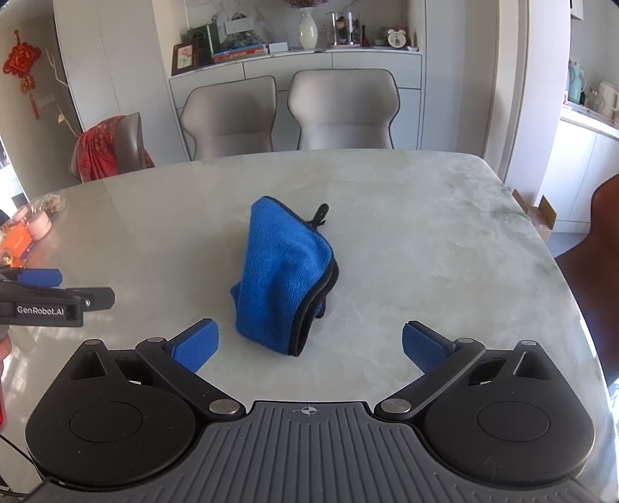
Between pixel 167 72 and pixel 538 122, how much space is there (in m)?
1.822

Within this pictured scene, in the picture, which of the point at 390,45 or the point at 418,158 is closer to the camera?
the point at 418,158

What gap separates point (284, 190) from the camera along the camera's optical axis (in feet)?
1.847

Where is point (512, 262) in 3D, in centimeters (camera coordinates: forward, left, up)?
(38.0, -31.5, -0.7)

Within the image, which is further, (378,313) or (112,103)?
(112,103)

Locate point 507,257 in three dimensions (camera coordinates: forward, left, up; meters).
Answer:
(0.387, -0.310, 0.000)

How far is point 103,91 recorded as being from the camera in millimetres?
1139

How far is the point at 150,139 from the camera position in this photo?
1.389 metres

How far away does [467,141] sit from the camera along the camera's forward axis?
51.23 inches

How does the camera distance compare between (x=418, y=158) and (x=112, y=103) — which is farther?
(x=112, y=103)

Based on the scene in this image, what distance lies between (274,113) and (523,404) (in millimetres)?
1203

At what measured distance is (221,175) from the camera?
2.112 ft

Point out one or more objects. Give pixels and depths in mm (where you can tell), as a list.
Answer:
- blue towel (286, 275): 336 mm
- marble table (445, 248): 415 mm
- red cloth (101, 151): 979 mm
- brown chair (604, 279)

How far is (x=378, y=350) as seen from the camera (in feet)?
1.016

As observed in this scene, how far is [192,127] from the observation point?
3.666 ft

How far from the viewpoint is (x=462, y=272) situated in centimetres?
37.7

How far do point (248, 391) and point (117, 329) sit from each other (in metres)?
0.232

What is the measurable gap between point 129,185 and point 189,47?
3.273 ft
